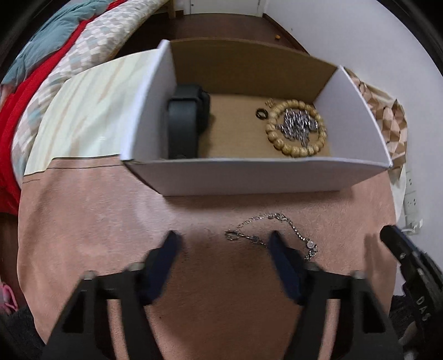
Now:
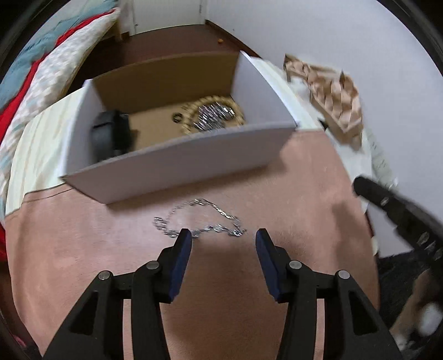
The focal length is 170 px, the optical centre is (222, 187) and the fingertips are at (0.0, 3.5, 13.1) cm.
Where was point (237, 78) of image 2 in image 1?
[328, 90]
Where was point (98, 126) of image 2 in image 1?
[177, 100]
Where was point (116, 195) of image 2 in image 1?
[181, 191]
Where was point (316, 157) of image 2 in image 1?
[376, 191]
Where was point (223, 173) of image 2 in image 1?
[305, 190]
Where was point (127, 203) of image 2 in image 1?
[191, 200]
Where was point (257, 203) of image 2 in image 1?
[327, 228]
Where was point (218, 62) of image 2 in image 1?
[312, 67]
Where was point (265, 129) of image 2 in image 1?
[360, 163]
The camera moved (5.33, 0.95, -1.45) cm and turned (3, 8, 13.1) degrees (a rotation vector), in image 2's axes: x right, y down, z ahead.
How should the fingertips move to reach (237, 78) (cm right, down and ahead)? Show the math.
Match in image 1: (328, 90)
Lens distortion: too large to triangulate
Estimated depth ≈ 17.8 cm
Right of the camera ≈ 1.8 cm
Down from the camera ≈ -13.5 cm
From the fingertips = (right, down, depth) - fingertips = (1.8, -13.5, 17.8) - (0.0, 3.5, 13.1) = (1.8, -17.0, 4.7) cm
Between the fingers? no
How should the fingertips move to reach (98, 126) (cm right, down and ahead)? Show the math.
Match in image 1: (177, 100)
Lens distortion: too large to triangulate
Estimated depth ≈ 11.4 cm
Right of the camera ≈ -11.1 cm
Down from the camera ≈ -5.4 cm
From the fingertips = (right, down, depth) - fingertips = (-11.1, -5.4, 11.4) - (0.0, 3.5, 13.1) = (-11.1, -8.9, -1.7) cm
Between the fingers? no
